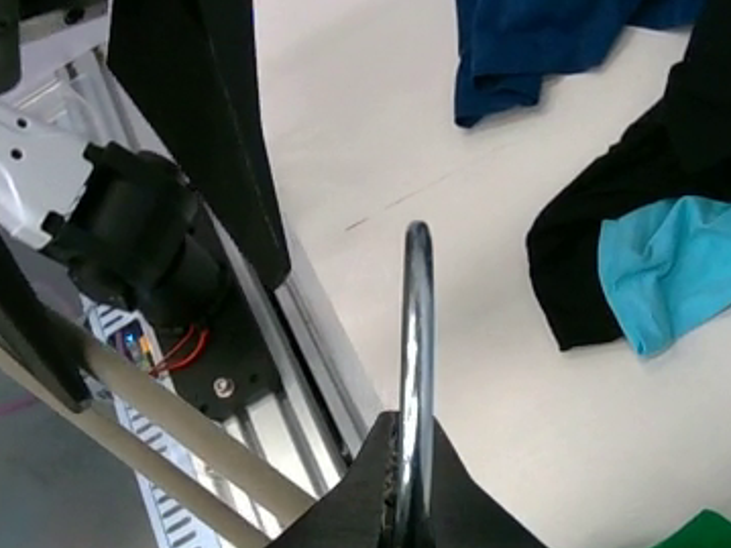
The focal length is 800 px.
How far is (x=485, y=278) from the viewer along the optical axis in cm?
52.4

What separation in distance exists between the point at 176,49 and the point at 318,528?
12.9cm

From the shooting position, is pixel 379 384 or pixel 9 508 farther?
pixel 9 508

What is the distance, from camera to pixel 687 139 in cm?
41.5

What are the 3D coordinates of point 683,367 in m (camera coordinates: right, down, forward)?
(0.186, 0.055, 0.454)

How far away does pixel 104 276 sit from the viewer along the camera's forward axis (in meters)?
0.47

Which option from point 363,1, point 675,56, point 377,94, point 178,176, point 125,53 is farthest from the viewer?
point 363,1

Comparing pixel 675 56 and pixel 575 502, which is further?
pixel 675 56

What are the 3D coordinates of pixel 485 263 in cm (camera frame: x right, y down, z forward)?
(8.0, -0.6, 52.9)

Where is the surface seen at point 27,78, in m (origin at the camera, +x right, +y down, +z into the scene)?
(-0.309, -0.178, 0.763)

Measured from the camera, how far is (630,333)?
45.7cm

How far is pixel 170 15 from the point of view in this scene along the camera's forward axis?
179mm

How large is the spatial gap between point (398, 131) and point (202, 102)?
0.43 m

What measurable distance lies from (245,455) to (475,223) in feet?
1.33

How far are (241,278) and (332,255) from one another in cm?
6.8

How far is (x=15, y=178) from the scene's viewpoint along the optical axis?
44.4cm

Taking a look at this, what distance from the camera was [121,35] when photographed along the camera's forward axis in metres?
0.20

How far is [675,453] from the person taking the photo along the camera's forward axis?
1.423 feet

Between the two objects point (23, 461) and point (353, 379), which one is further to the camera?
point (23, 461)

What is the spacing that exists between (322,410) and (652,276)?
0.741 feet

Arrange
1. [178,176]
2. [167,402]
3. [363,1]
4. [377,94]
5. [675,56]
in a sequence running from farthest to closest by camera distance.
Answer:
[363,1], [377,94], [675,56], [178,176], [167,402]

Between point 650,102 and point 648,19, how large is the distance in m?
0.07

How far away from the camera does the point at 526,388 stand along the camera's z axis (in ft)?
1.58
